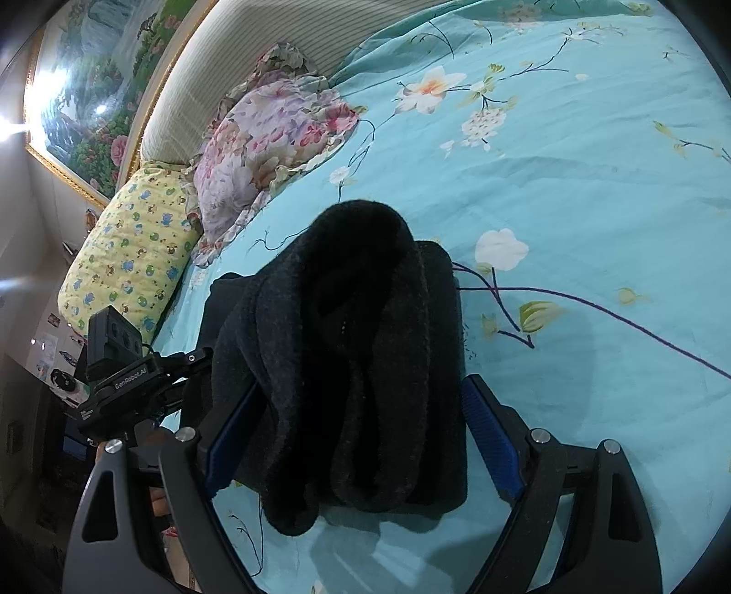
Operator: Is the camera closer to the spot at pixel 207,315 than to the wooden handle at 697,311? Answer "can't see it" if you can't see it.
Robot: can't see it
